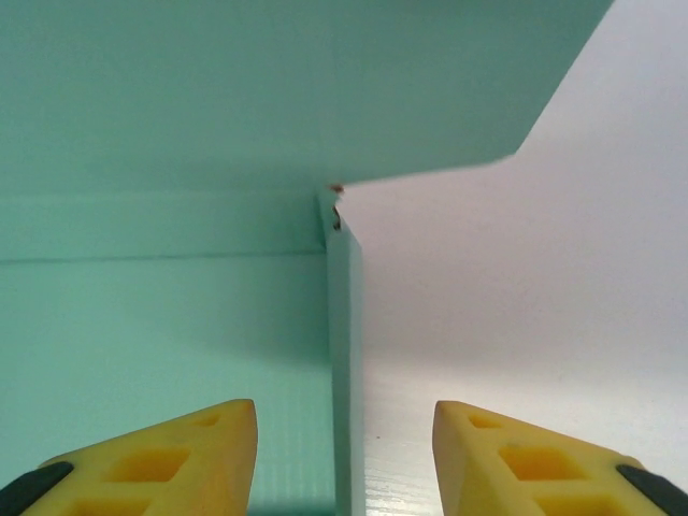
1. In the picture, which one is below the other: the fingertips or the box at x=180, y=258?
the fingertips
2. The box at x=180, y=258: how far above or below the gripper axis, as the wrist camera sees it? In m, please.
0.010 up
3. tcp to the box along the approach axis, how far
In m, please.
0.060
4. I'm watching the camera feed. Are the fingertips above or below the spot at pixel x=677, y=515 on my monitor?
above
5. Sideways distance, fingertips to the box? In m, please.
0.058 left
